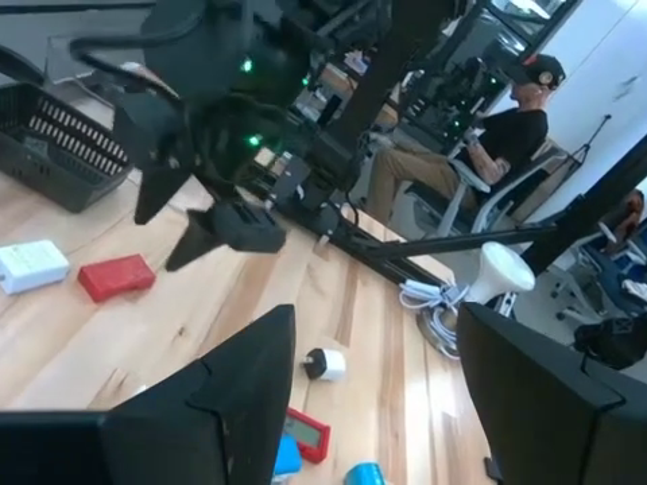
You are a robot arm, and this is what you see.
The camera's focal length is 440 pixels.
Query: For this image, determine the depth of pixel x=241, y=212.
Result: Along the camera's viewing axis, pixel x=241, y=212 is 12.9 inches out.
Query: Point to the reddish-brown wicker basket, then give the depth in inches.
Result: I don't see any reddish-brown wicker basket in this image.
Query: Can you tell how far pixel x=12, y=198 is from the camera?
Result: Pixel x=12, y=198 lies at roughly 17.6 inches from the camera.
